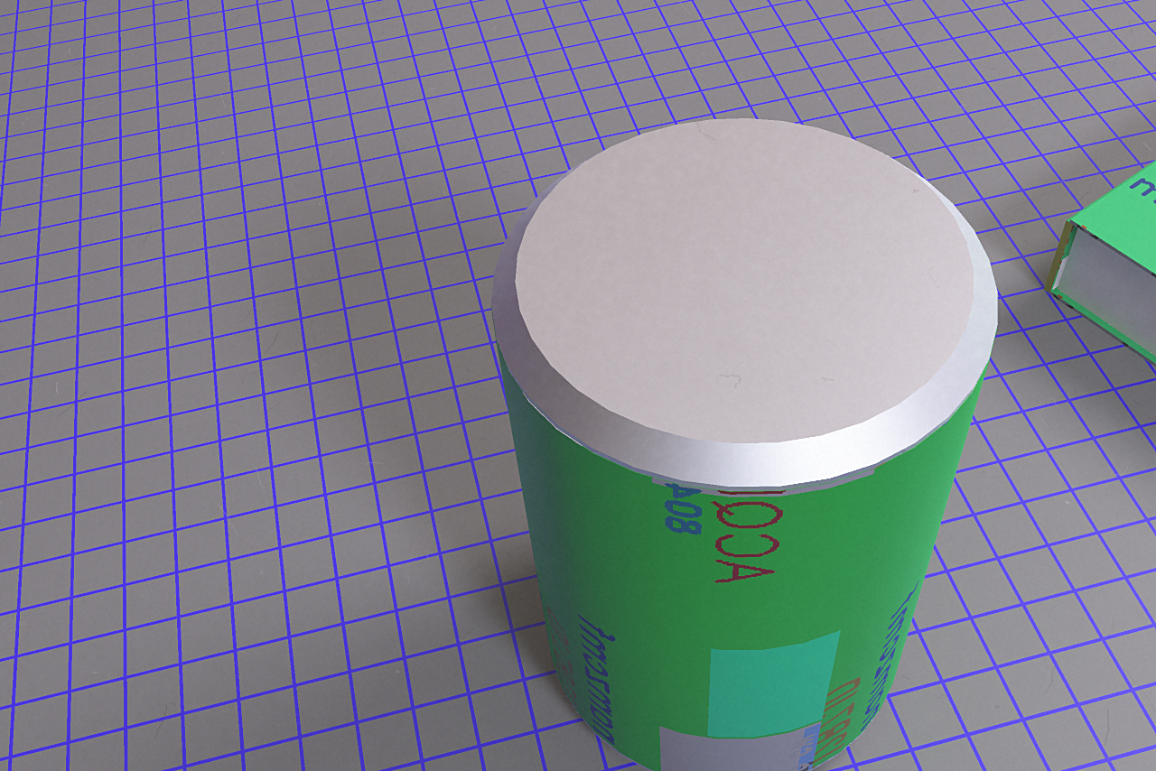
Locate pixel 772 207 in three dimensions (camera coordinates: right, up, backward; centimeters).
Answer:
(2.9, 2.7, -18.6)

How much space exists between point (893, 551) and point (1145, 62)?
26.1 cm

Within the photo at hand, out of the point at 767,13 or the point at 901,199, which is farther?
the point at 767,13

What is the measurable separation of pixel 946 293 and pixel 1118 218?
5.95 inches

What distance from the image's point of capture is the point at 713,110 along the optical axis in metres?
0.375

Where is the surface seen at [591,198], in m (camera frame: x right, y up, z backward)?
(0.002, 0.029, -0.190)

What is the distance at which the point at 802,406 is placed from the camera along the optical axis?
0.531ft

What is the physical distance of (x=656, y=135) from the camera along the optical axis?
199mm

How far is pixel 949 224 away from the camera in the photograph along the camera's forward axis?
181 millimetres

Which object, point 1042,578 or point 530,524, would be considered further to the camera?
point 1042,578

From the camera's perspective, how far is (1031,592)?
0.868ft

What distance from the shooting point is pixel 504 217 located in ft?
1.150

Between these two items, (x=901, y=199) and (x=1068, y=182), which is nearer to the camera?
(x=901, y=199)

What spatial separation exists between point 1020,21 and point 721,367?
0.923 feet

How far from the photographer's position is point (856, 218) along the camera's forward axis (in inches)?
7.22

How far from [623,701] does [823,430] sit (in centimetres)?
8.5

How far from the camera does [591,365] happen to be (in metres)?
0.169
